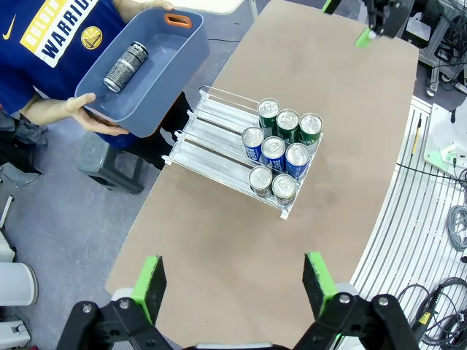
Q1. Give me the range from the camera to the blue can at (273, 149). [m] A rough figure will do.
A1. 0.55m.

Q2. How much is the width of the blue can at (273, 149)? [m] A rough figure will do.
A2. 0.04m.

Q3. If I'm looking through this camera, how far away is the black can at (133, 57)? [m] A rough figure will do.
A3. 0.55m.

